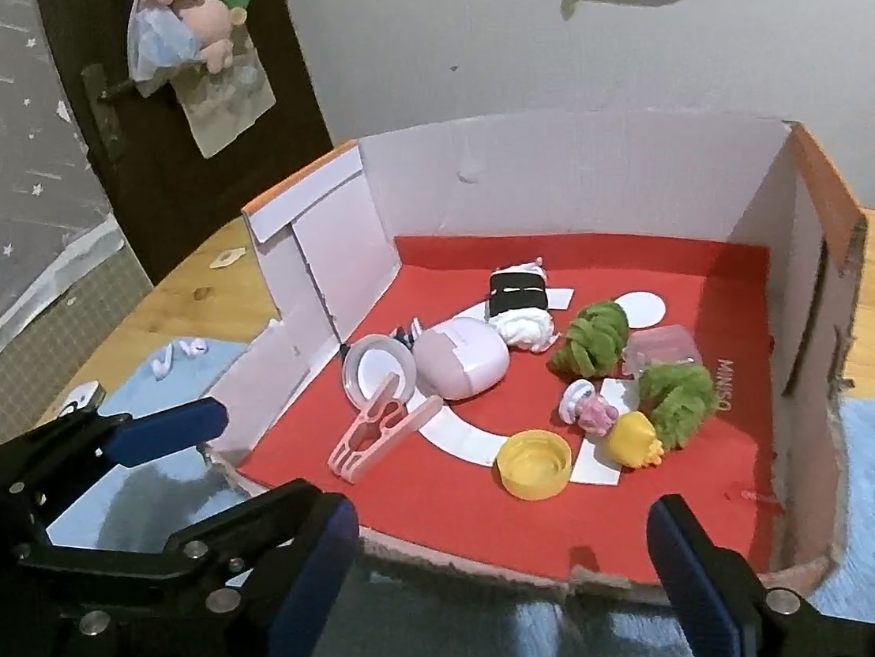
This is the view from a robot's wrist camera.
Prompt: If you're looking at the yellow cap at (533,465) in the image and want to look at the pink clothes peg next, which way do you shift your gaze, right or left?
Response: left

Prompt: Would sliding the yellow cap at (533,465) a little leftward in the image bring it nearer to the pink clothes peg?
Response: yes

